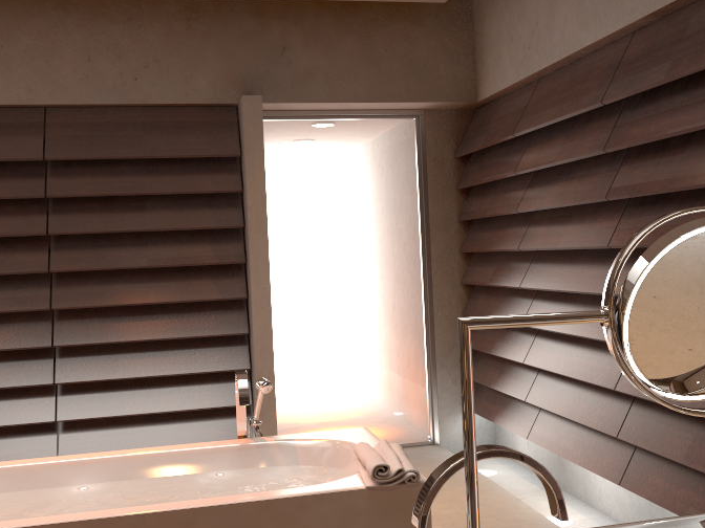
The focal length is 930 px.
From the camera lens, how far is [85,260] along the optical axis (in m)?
4.85

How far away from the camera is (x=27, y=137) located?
4.83 metres

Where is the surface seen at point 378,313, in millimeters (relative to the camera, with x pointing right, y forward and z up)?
(153, 5486, -293)

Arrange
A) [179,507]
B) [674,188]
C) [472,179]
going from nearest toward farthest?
[179,507], [674,188], [472,179]

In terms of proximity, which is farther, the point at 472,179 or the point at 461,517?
the point at 472,179

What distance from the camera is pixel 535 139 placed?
14.8 ft

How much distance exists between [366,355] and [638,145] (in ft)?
7.86

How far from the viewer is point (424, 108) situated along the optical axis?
547 centimetres

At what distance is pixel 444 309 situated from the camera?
5532mm

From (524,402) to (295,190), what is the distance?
1.77 m

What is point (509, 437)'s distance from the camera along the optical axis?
5.35 meters

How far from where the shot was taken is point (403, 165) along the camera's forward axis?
5.51m

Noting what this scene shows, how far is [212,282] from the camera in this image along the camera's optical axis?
4996 millimetres

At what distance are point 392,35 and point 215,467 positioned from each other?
283 centimetres

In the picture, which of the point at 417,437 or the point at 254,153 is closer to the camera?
the point at 254,153

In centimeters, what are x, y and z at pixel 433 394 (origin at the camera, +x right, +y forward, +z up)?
(48, 552, -78)

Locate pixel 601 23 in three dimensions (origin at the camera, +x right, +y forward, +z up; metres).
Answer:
(1.02, 3.74, 0.99)

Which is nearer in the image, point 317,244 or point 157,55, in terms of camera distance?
point 157,55

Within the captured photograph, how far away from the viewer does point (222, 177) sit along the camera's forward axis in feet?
16.4

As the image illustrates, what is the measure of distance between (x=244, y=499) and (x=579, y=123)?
2302mm

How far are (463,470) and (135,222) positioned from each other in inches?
84.1

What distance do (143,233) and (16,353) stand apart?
87cm

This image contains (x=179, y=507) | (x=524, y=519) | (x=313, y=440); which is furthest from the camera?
(x=524, y=519)
